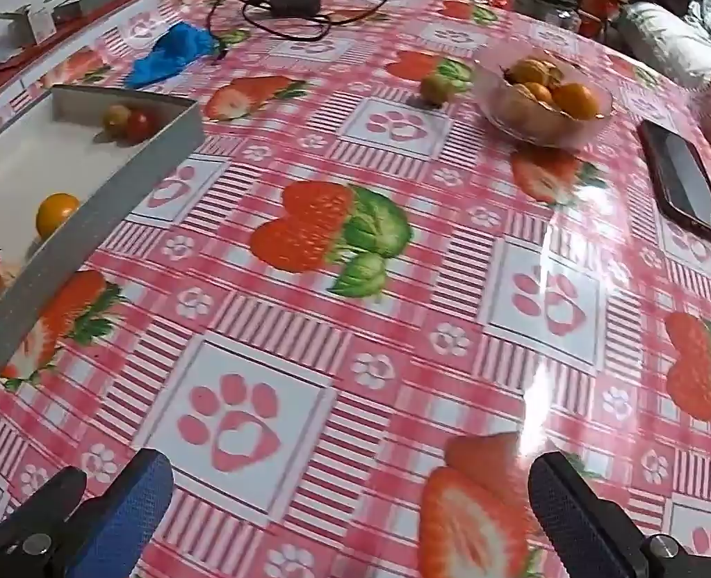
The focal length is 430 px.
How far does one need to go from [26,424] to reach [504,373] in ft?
0.817

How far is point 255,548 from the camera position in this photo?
0.145 metres

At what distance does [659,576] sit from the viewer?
49mm

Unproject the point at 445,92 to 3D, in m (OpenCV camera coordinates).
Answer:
(0.077, -0.171, 0.340)

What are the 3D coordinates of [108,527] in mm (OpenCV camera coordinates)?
(-50, 47, 66)

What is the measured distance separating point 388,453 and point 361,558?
1.81 inches

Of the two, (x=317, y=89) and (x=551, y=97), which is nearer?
(x=551, y=97)

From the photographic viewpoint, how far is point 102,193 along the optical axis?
23.7cm

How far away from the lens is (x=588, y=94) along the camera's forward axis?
0.297 m

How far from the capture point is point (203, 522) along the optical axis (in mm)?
150

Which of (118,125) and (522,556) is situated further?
(118,125)

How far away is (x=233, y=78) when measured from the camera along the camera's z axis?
14.95 inches

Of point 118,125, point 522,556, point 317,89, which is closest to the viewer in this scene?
point 522,556

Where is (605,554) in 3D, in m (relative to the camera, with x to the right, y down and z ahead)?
(0.049, 0.050, 0.060)

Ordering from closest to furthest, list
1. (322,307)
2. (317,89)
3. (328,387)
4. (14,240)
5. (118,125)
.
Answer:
(328,387) → (322,307) → (14,240) → (118,125) → (317,89)

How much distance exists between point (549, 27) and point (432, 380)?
0.638 metres

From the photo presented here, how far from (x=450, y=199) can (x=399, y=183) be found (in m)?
0.035

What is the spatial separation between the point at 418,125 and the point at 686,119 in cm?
40.0

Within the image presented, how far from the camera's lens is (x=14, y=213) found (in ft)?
0.870

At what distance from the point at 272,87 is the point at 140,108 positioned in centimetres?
12.2

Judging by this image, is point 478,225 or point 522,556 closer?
point 522,556

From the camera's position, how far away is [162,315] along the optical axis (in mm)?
211

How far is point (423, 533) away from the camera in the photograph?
5.91 inches
